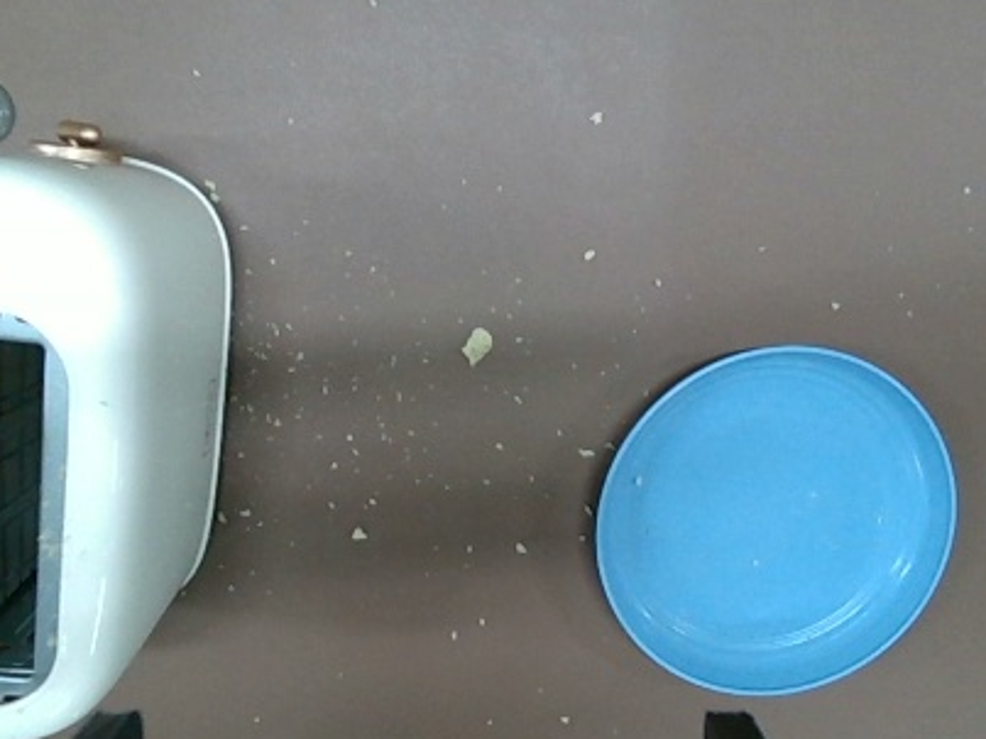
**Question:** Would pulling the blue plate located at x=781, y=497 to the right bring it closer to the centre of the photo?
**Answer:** No.

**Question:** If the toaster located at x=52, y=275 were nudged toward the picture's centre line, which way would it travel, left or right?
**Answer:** Right.

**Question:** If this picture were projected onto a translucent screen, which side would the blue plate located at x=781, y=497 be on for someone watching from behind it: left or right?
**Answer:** Left.

